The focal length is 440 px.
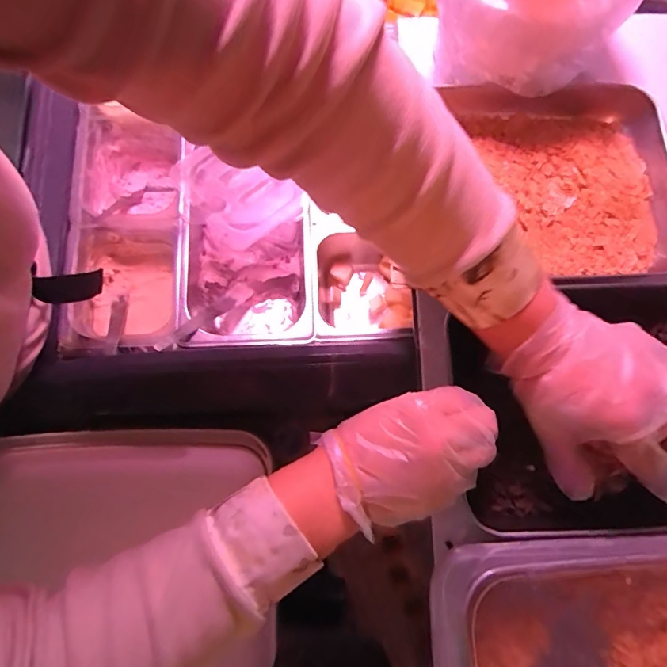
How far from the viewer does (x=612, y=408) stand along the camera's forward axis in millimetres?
296

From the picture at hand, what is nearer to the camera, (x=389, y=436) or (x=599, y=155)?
(x=389, y=436)

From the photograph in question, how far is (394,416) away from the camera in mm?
291

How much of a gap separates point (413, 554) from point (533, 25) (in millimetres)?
506

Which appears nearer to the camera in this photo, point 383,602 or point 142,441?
point 142,441

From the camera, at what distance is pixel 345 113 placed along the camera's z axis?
224mm

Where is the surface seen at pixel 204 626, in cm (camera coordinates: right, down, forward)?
(-7.5, 17.1, 25.9)

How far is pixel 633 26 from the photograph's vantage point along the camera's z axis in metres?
0.507

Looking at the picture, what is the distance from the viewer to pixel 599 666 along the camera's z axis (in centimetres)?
30.7

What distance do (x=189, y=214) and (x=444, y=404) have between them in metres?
0.467

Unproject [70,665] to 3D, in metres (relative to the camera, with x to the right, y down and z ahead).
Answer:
(-0.140, 0.177, 0.237)

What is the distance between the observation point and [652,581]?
314mm

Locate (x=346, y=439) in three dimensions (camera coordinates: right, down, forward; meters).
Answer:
(0.009, 0.071, 0.299)

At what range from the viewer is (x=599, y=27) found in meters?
0.376

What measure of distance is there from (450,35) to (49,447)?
1.738 ft

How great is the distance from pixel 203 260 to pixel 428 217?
17.86 inches

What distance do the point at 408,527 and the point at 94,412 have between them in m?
0.346

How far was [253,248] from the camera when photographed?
65.7 cm

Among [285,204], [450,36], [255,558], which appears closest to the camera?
[255,558]

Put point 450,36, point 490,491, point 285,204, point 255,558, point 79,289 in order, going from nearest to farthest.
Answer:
point 255,558 < point 490,491 < point 450,36 < point 79,289 < point 285,204

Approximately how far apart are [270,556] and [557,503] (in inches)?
9.76

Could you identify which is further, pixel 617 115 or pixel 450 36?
pixel 617 115

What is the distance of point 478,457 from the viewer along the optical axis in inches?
11.55
